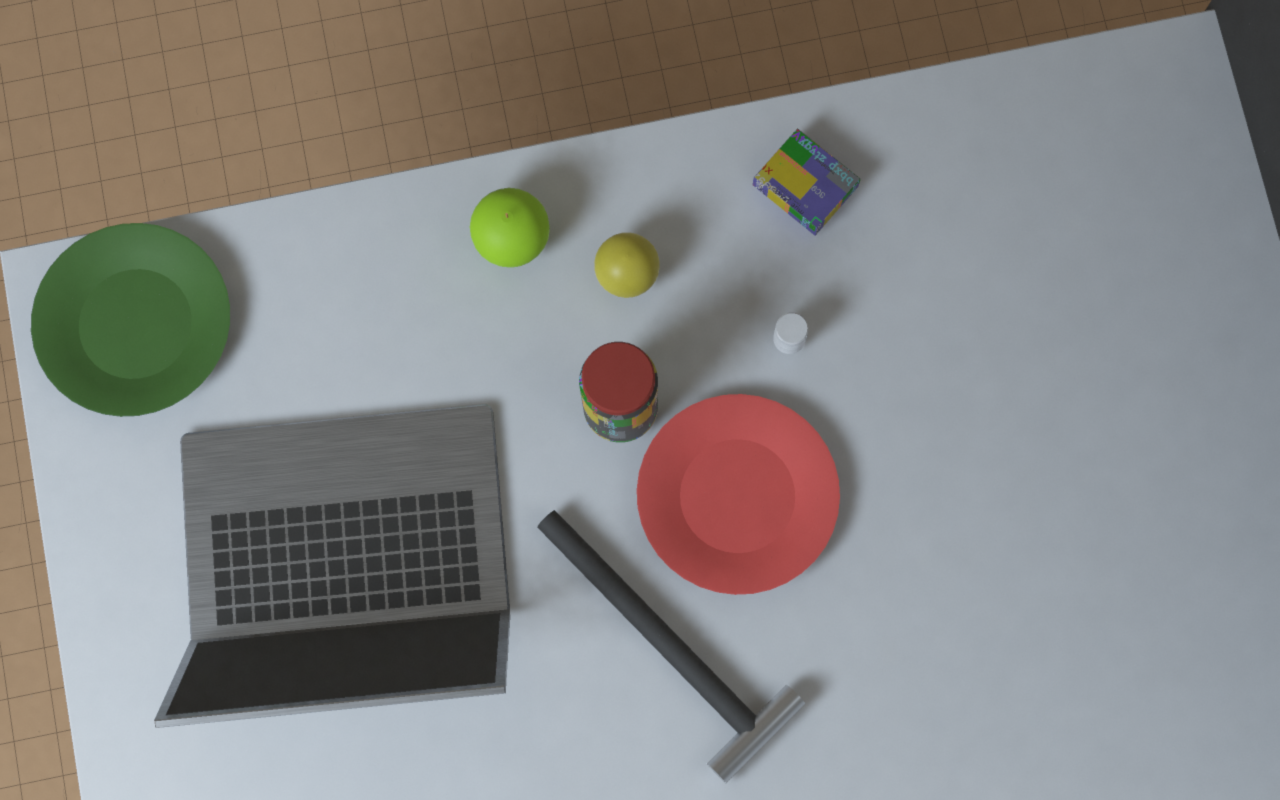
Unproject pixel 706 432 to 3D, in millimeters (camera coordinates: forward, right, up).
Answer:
(2140, 67, -33)

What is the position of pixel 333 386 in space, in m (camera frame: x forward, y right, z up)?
(2.163, -0.314, 0.014)

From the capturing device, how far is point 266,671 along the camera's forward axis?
6.555 feet

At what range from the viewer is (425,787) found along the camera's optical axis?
207.7 centimetres

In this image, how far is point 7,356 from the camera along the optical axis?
2.89 m

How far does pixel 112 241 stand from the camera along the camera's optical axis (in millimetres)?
2178

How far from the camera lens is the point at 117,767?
2.08 meters

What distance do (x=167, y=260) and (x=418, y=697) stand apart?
0.57m

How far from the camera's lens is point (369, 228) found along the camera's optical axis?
7.210 feet

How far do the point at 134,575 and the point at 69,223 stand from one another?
950 mm

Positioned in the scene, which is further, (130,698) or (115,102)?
(115,102)

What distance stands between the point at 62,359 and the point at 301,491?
283mm

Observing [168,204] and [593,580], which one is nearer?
[593,580]

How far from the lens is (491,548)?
6.936 ft

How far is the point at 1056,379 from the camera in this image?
2.16m

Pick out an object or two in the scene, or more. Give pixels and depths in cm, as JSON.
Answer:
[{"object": "hammer", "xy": [679, 655], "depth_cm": 207.7}, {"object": "plate", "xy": [738, 494], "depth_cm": 213.2}]

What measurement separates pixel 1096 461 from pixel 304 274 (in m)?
0.83

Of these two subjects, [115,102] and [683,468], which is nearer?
[683,468]
